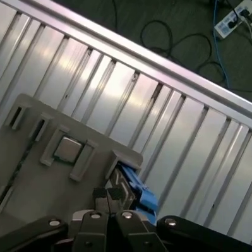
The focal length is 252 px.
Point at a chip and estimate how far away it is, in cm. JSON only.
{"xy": [68, 148], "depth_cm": 35.8}
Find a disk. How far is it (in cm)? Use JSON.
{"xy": [139, 191], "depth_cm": 22.9}
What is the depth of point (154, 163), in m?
0.381
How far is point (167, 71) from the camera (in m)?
0.388
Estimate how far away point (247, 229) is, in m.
0.384
